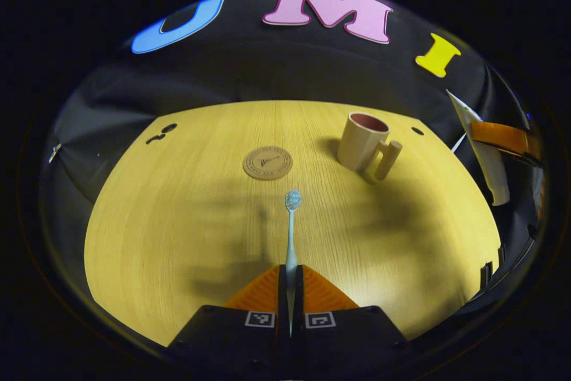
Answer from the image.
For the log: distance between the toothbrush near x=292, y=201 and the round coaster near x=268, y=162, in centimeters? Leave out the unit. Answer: 15.5
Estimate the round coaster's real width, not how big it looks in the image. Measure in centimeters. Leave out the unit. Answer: 9.1
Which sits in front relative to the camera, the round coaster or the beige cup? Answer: beige cup
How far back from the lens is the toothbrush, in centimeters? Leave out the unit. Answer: 17.4
